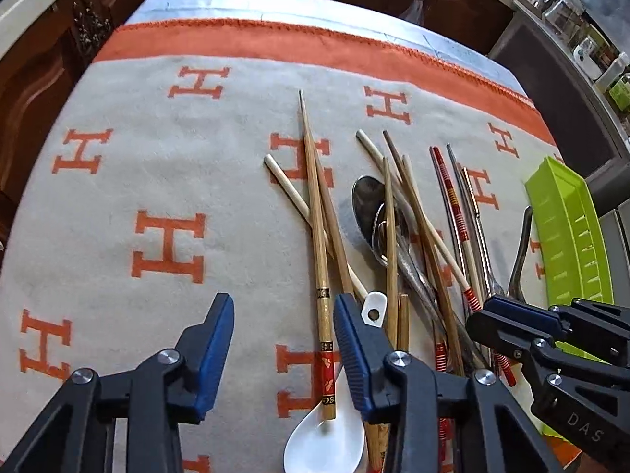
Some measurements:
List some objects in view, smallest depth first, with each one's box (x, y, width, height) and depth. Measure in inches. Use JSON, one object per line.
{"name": "wooden chopstick", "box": [397, 294, 14, 58], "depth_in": 6.1}
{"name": "wooden chopstick", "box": [382, 157, 16, 192], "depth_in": 6.2}
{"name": "wooden chopstick", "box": [299, 90, 37, 331], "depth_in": 6.5}
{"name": "wooden chopstick", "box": [383, 130, 81, 246], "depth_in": 6.7}
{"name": "wooden chopstick", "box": [264, 154, 104, 148], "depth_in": 7.7}

